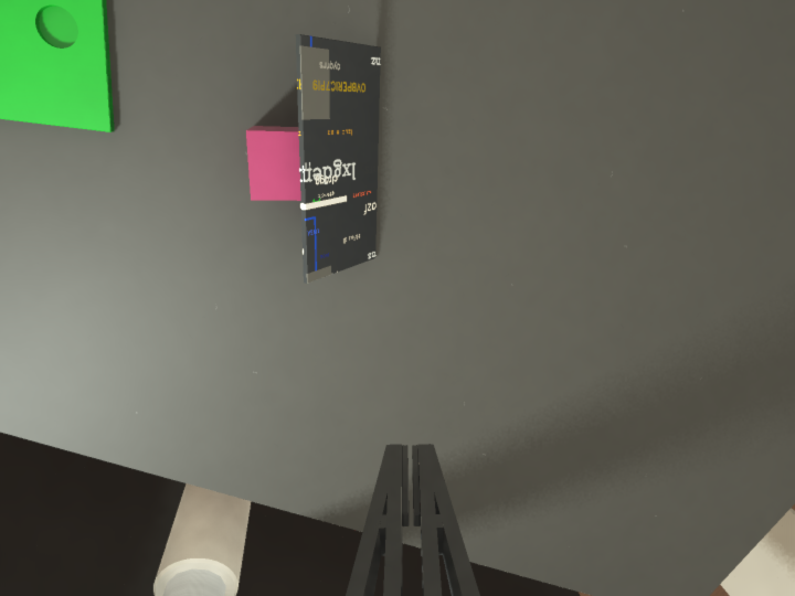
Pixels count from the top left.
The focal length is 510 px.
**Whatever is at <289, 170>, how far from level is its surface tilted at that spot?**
0 deg

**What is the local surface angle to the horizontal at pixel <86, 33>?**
0 deg

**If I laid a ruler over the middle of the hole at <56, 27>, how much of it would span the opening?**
27 mm

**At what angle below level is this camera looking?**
66 deg

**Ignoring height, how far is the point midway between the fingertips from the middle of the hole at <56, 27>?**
236 mm

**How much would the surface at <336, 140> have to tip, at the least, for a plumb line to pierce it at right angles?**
46 deg

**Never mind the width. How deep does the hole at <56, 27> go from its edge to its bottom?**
5 mm

